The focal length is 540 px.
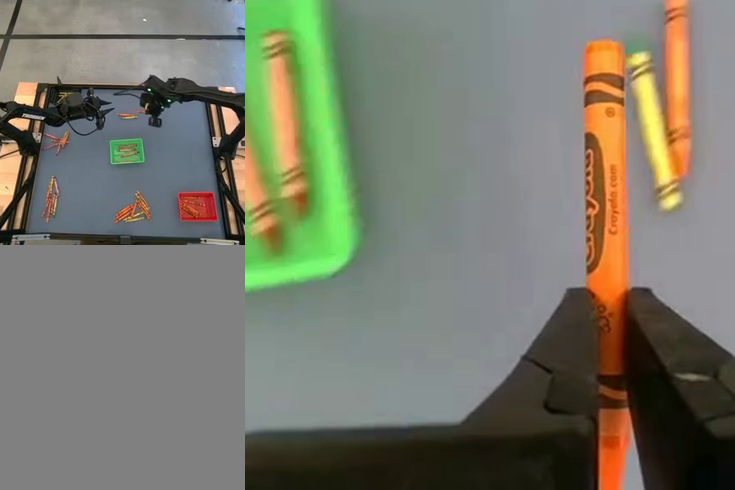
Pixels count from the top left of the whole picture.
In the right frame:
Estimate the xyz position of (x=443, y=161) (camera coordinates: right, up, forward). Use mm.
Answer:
(-22, 41, 266)

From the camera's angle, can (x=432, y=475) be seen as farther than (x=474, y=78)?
No

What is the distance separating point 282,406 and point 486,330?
102 millimetres

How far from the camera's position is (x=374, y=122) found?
0.884 feet

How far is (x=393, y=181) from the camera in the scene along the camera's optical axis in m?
0.268

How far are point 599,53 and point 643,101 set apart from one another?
0.158 metres

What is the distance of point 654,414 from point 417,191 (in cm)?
20.5

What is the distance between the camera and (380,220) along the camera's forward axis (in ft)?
0.879

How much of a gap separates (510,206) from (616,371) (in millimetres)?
171

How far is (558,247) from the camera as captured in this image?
10.21 inches

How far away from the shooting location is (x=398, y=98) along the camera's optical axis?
0.269 m

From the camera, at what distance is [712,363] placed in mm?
70

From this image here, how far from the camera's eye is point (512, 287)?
26.1 cm

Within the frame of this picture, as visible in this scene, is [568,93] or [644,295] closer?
[644,295]

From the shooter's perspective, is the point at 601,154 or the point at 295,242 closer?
the point at 601,154

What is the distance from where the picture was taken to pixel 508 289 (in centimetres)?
26.1

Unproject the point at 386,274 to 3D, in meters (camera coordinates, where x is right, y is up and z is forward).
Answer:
(-0.048, -0.014, 0.267)
